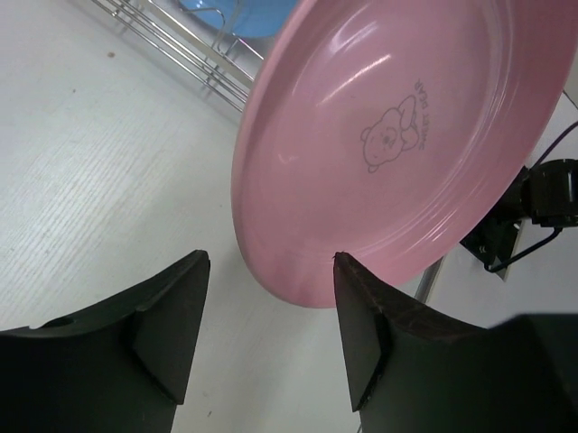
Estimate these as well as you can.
which is closer to the gripper's fingertips, the pink plate at (x=396, y=113) or the rack at (x=219, y=59)? give the object's name. Answer in JSON.
Answer:
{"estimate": "pink plate"}
Please state whether the blue plate at (x=262, y=18) is down or up from the pink plate at (x=396, y=113) in the image frame. Answer in JSON.
Answer:
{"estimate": "up"}
Looking at this image, if the gripper moves 20 in forward, will the fingertips travel beyond the blue plate at (x=262, y=18)? Answer in JSON.
Answer:
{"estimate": true}
The pink plate at (x=396, y=113) stays where it is. Does the blue plate at (x=262, y=18) need to be moved left or right to reach it? Answer in JSON.
Answer:
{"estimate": "right"}
